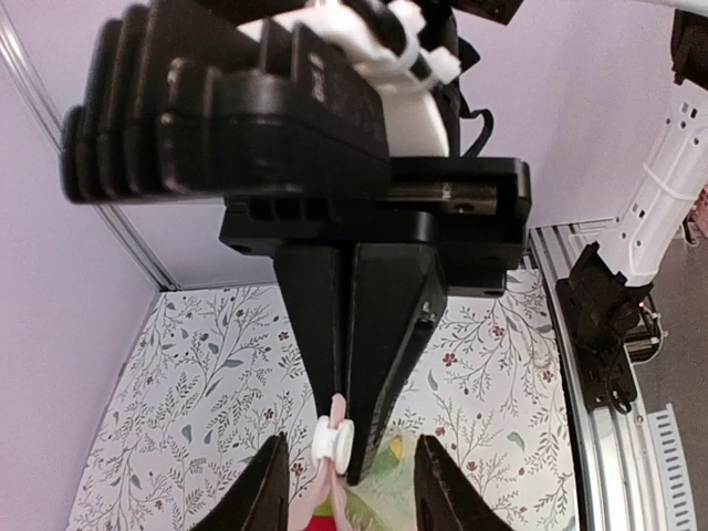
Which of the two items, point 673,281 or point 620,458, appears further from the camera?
point 673,281

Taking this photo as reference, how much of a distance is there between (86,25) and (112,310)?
49.6 centimetres

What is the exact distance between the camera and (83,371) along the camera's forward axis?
524 mm

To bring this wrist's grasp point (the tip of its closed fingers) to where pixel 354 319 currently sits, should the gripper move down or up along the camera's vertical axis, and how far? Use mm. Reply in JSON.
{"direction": "up", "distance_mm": 36}

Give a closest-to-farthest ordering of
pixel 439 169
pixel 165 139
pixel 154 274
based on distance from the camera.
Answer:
pixel 165 139 < pixel 439 169 < pixel 154 274

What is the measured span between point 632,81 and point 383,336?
53.9 centimetres

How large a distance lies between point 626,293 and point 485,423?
21.4 cm

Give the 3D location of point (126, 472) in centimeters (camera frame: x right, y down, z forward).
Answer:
(-33.9, 32.1, 44.0)

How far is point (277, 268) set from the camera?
0.113 m

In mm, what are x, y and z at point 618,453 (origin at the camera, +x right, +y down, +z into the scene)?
(301, 215, 311)

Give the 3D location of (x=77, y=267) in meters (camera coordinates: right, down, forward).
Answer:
(-0.478, 0.011, 0.544)

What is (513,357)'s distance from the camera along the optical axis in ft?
1.442

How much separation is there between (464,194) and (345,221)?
3.5 cm

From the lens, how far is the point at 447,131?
0.116 m

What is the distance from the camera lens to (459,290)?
14.3cm

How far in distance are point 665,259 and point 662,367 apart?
19.7 cm

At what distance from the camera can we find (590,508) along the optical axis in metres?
0.284

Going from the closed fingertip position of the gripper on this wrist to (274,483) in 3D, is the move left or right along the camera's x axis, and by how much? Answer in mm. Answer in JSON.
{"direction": "left", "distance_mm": 18}

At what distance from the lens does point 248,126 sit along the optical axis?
0.108 ft

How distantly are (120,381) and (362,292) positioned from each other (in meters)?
0.663

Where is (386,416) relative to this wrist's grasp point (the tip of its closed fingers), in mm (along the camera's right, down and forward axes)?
(11, -3, 19)

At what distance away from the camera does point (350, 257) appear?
0.357ft

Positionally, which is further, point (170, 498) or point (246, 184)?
point (170, 498)

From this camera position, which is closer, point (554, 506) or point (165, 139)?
point (165, 139)

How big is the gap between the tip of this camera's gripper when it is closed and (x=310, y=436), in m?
0.385

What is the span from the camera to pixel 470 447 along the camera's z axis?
377mm

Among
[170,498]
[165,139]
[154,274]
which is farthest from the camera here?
[154,274]
